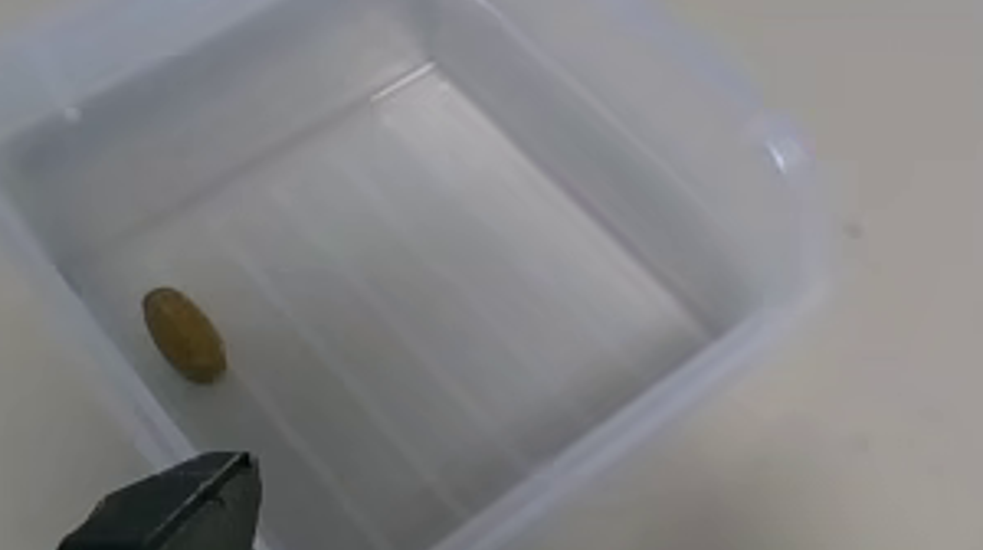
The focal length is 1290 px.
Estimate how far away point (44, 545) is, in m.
0.215
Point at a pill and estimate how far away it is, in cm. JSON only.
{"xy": [188, 332], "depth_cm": 22.7}
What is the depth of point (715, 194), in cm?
24.4
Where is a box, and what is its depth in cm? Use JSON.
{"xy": [443, 289], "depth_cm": 24.3}
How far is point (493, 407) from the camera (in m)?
0.230
